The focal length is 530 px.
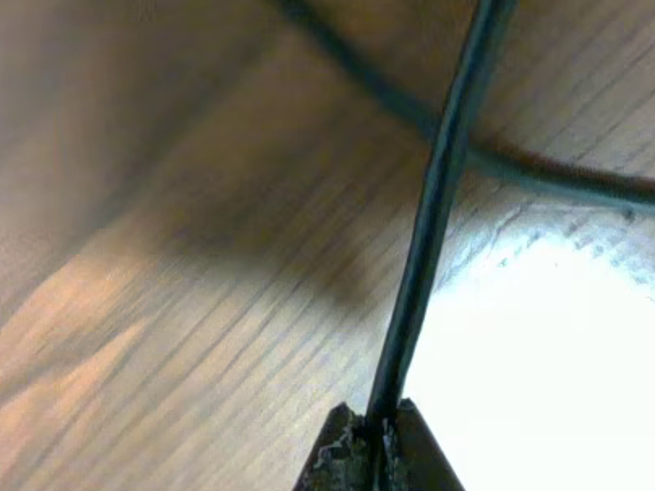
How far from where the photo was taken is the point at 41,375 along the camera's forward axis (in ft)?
0.47

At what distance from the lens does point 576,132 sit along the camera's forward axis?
0.10m

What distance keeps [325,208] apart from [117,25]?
0.182ft

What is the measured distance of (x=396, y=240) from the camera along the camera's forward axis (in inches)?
4.46

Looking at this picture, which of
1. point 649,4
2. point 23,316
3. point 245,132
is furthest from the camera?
point 23,316

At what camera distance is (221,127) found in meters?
0.11

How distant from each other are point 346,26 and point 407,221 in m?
0.04

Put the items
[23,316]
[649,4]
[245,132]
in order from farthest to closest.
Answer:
[23,316]
[245,132]
[649,4]

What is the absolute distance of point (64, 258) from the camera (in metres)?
0.13

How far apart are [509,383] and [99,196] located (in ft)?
0.34

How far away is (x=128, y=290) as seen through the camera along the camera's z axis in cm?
13.0

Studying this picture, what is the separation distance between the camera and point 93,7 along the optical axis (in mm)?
109

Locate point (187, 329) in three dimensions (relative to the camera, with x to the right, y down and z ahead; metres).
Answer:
(-0.034, 0.021, 0.131)

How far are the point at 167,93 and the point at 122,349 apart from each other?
6.6 cm

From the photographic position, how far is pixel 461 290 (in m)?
0.11

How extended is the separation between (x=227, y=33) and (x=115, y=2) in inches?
0.92

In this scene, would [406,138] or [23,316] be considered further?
[23,316]

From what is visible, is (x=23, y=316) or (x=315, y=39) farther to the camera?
(x=23, y=316)

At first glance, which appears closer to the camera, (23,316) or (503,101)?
(503,101)

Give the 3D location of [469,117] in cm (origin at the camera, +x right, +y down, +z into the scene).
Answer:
(2.8, -2.5, 10.2)

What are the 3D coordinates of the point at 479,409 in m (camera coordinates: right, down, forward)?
(0.037, 0.039, 0.123)

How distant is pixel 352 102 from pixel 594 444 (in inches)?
3.85

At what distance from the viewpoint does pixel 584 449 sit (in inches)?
4.79
